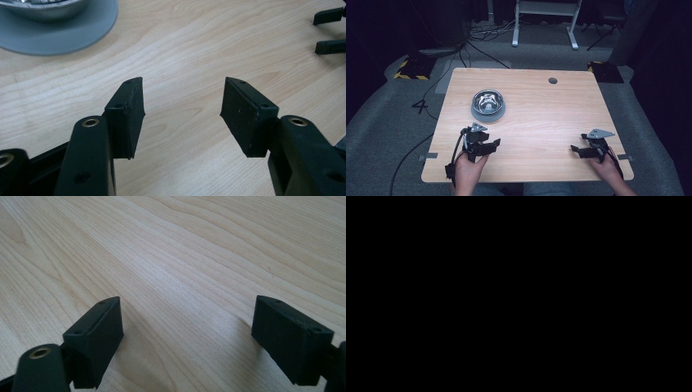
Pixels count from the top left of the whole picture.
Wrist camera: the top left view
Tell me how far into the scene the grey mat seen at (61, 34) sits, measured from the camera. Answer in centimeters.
Along the camera's viewing axis, the grey mat seen at (61, 34) is 20.0cm out.
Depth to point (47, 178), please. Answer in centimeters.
Point (47, 178) has a depth from the camera of 6.3cm.
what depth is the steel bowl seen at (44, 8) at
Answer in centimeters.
The range from the camera to the steel bowl seen at (44, 8) is 15.6cm.
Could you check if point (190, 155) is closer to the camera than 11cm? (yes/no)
No
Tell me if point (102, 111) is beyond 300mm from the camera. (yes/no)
No
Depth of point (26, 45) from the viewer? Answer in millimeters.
Measured from the camera, point (26, 45) is 185mm away.
